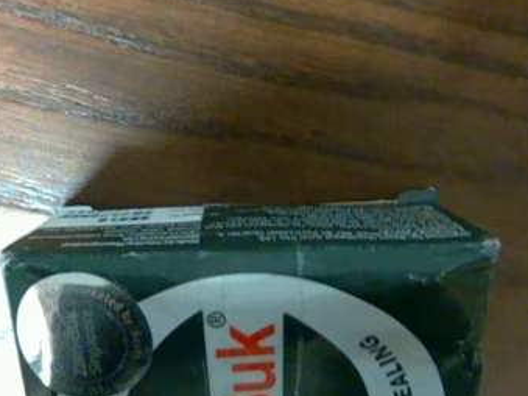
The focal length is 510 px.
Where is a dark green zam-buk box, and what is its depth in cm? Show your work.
Pixel: (248, 337)
Edge pixels: (24, 377), (482, 364)
Span in the image = √((482 - 24)² + (377 - 364)²) = 458 px
Actual span ≈ 5.9 cm
Distance from the camera = focal length × actual span / span in the image = 510 × 5.9 / 458 = 6.6 cm
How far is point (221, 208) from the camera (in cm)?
8.1
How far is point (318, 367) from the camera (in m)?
0.064
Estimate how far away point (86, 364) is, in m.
0.064
